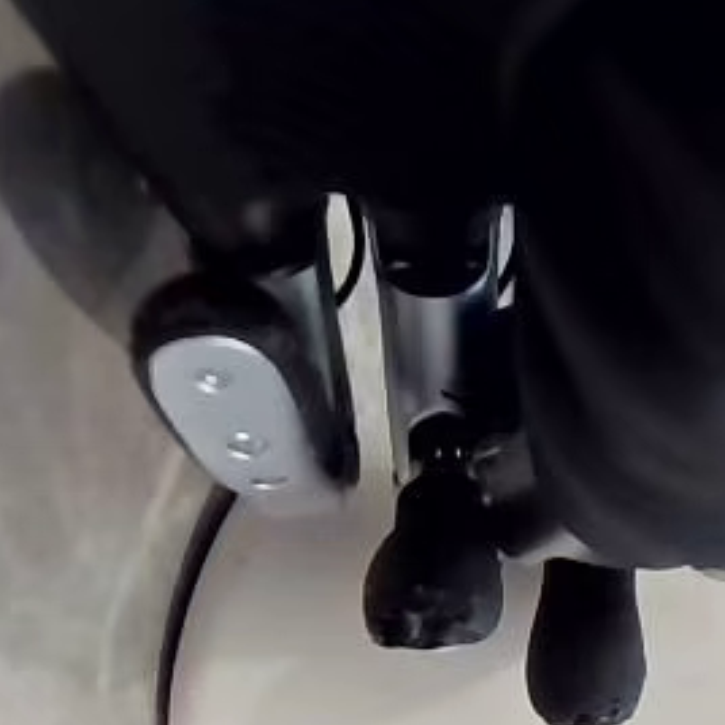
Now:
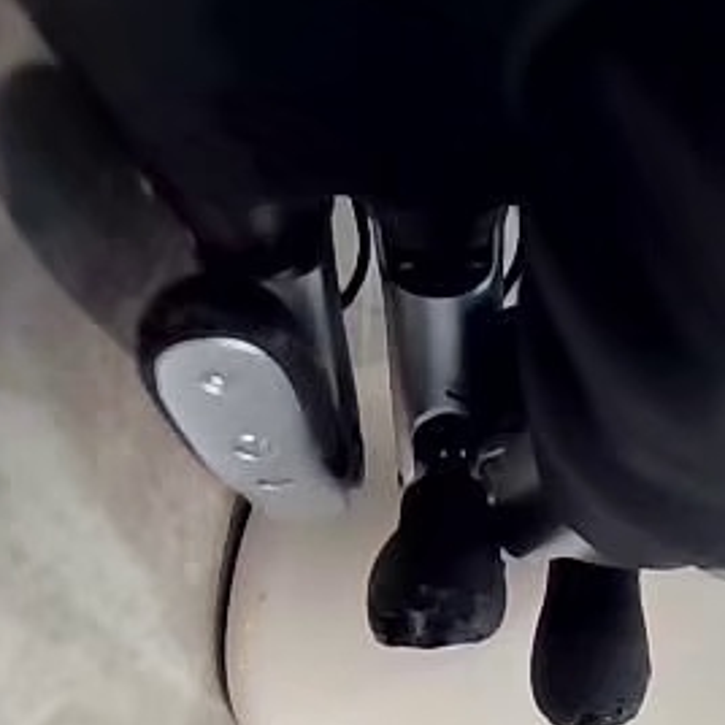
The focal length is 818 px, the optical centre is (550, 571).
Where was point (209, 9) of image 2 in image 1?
on the gripper
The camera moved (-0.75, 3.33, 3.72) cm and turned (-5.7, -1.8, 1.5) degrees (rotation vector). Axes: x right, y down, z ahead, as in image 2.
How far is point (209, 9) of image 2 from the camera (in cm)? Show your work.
Match in image 1: it moves with the camera, so can't triangulate
Depth by eye ≈ 6.1 cm
